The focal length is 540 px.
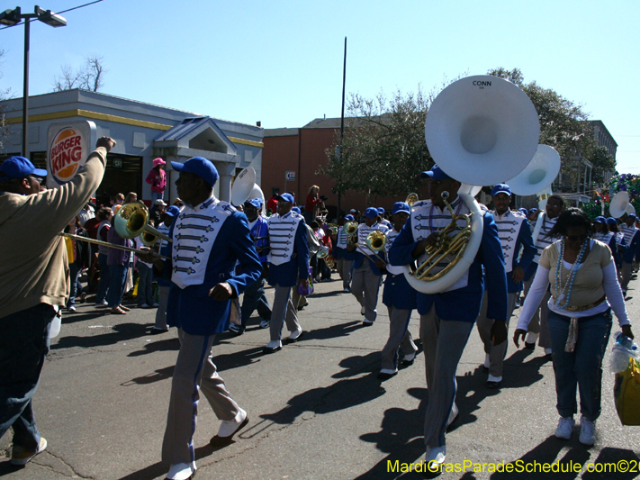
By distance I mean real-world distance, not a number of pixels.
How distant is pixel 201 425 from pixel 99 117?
16218 millimetres

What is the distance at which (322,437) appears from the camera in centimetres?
417

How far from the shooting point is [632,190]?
25118 mm

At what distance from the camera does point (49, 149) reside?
18.5ft

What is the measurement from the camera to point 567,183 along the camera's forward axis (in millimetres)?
55254

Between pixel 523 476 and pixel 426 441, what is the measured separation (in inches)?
26.0

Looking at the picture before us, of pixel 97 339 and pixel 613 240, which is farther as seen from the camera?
pixel 613 240

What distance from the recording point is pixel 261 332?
814 centimetres

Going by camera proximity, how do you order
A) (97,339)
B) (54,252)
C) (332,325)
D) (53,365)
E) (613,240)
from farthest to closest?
1. (613,240)
2. (332,325)
3. (97,339)
4. (53,365)
5. (54,252)

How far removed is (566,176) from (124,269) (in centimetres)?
5152

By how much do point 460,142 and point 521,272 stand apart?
281 cm

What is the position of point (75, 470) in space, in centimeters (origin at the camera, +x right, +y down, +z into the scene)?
(-161, 151, 354)

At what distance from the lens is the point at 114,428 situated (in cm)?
427

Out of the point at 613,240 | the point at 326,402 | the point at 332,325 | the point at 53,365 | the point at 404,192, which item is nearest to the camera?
the point at 326,402

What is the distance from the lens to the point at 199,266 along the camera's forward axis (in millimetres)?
3588

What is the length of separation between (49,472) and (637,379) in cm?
407

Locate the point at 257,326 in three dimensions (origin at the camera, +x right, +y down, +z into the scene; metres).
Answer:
(-0.99, 1.38, 8.65)

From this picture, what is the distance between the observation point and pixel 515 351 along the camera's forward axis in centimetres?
712

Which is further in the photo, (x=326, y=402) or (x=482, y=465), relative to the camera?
(x=326, y=402)

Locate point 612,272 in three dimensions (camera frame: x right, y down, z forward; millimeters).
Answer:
(2240, 248, 4192)

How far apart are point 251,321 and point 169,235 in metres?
5.14

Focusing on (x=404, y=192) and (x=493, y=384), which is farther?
(x=404, y=192)

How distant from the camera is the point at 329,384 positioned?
558 cm
